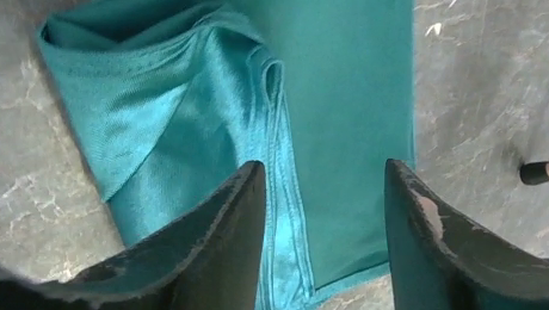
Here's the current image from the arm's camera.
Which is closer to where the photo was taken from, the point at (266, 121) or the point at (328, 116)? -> Looks like the point at (266, 121).
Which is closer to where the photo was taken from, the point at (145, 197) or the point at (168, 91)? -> Looks like the point at (168, 91).
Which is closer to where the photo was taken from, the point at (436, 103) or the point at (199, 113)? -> Looks like the point at (199, 113).
